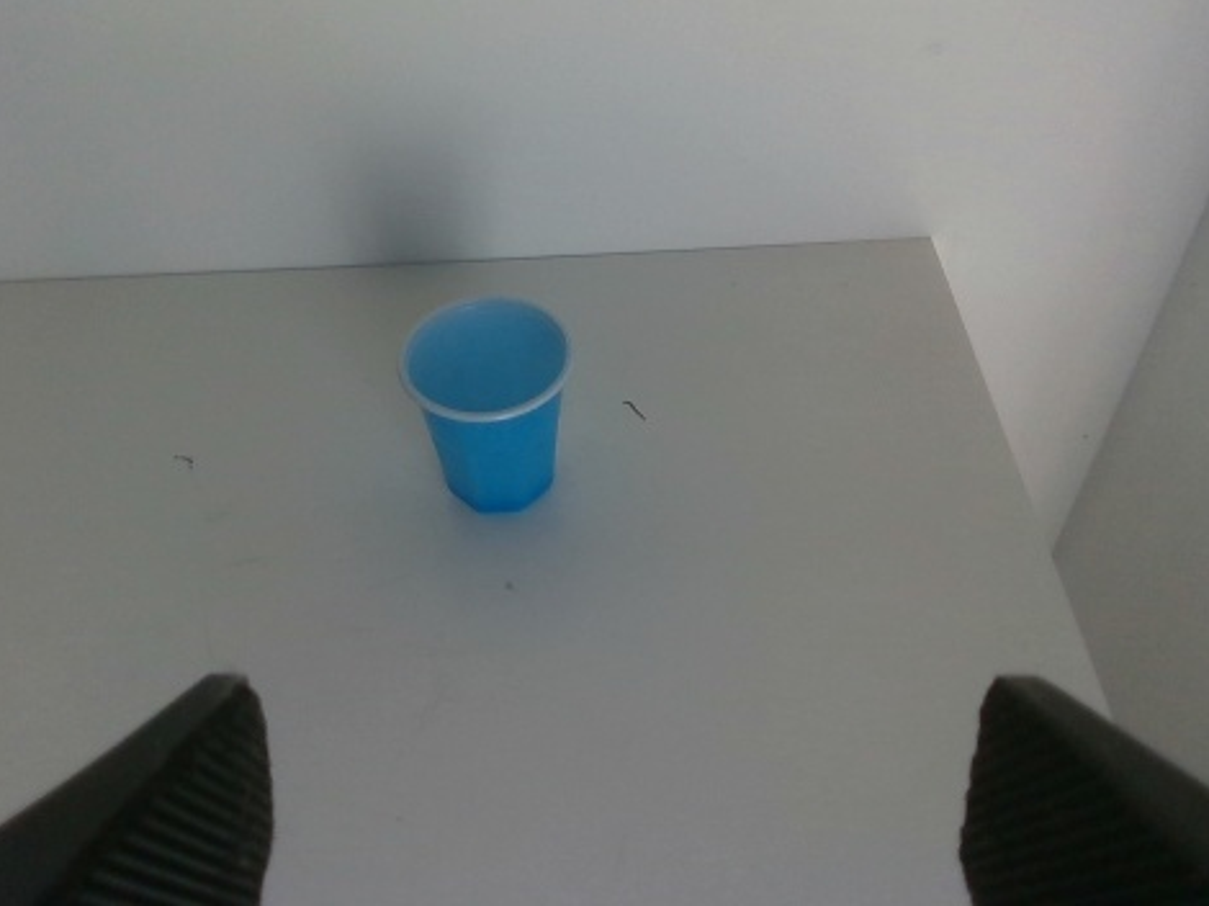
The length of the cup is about 9.2 cm.
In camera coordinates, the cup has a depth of 50.1 cm.
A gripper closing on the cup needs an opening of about 5.5 cm.
